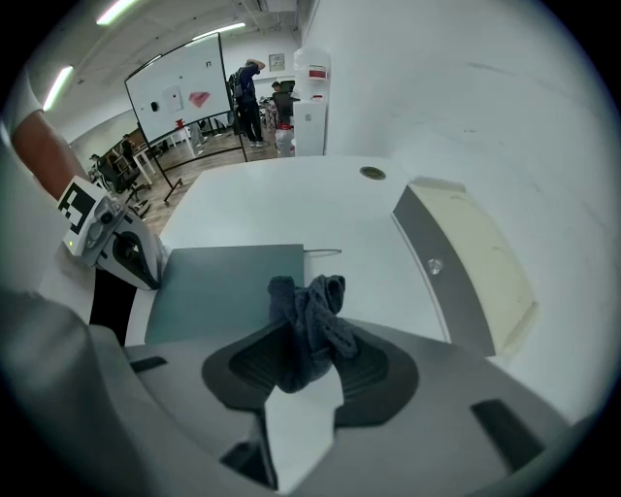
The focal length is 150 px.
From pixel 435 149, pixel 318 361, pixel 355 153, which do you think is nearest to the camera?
pixel 318 361

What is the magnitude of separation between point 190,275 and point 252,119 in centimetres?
278.1

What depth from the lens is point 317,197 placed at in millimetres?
268

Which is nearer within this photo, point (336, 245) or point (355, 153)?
point (336, 245)

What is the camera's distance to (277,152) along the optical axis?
2.025 m

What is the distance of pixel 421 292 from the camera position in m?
0.160

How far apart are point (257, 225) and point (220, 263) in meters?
0.084

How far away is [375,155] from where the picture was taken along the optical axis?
47.4cm

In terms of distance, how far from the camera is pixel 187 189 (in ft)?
5.268

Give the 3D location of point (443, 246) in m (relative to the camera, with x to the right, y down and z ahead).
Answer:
(0.145, 0.000, 0.129)

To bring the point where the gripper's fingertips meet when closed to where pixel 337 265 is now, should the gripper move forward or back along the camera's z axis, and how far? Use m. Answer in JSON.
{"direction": "forward", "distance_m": 0.082}

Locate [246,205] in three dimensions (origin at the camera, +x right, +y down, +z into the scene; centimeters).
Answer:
(-12.3, -7.7, 25.7)

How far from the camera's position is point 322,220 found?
9.15 inches

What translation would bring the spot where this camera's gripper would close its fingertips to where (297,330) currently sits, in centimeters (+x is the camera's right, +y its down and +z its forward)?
(-0.3, 0.3, -1.8)

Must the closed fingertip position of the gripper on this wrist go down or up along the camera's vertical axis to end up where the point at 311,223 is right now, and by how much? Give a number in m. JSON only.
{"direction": "up", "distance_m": 0.088}

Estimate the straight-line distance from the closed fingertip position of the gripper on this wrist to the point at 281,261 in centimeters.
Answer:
8.5

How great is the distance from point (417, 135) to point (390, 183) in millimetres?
150

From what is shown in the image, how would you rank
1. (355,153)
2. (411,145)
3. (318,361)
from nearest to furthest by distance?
(318,361) → (411,145) → (355,153)

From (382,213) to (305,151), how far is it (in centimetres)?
131.3

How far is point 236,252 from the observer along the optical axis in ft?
0.606

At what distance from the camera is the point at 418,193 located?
0.170 metres

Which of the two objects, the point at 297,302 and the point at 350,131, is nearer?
the point at 297,302

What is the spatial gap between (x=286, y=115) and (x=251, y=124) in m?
0.815

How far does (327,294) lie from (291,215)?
0.171 metres

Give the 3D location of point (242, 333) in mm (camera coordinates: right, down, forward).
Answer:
(-72, 89, 128)

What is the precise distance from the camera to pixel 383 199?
0.268 metres
